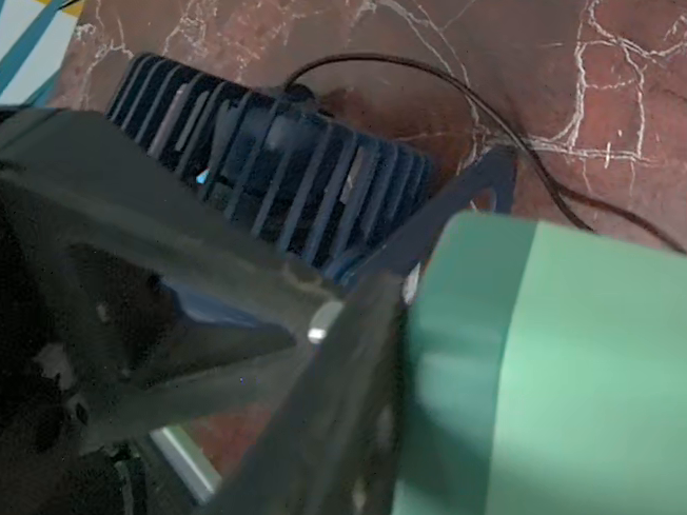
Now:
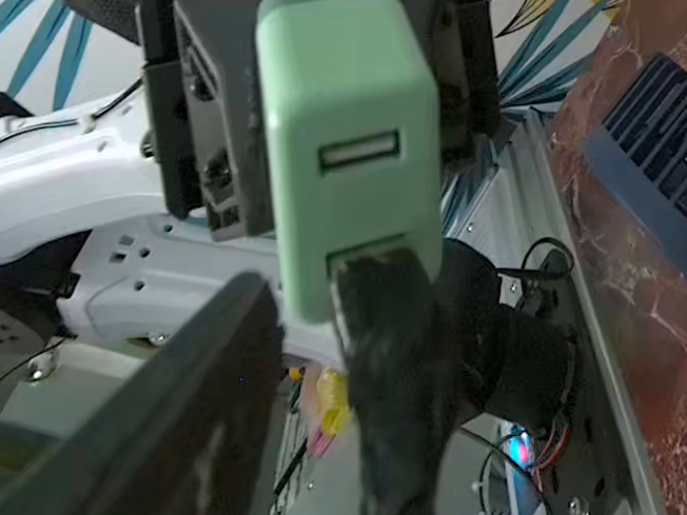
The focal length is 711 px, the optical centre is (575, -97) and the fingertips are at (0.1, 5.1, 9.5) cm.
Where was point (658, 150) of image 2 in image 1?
[180, 173]
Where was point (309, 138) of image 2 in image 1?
out of view
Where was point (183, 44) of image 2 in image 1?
out of view
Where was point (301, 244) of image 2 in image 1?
out of view
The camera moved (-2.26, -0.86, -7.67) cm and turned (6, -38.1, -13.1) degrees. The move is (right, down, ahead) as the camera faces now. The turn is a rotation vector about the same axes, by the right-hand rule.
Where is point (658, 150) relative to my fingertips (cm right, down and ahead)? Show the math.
Match in image 1: (180, 173)
Lens distortion: small, but non-square pixels can throw off triangulation
Depth by eye ≈ 33.3 cm
Right of the camera ≈ 3.9 cm
Down from the camera ≈ 10.8 cm
From the fingertips = (right, down, depth) - fingertips = (3.9, 10.8, 33.3) - (0.1, 5.1, 9.5) = (3.8, 5.7, 23.8) cm
Between the fingers? no
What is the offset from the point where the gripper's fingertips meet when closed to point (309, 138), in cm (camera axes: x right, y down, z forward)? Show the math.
Match in image 1: out of view, so can't triangulate
Depth by eye ≈ 10.7 cm
Right of the camera ≈ -4.0 cm
Down from the camera ≈ 3.3 cm
From the fingertips = (right, down, depth) - fingertips = (-4.0, 3.3, 10.7) - (0.1, 5.1, 9.5) = (-4.1, -1.8, 1.2) cm
Between the fingers? no
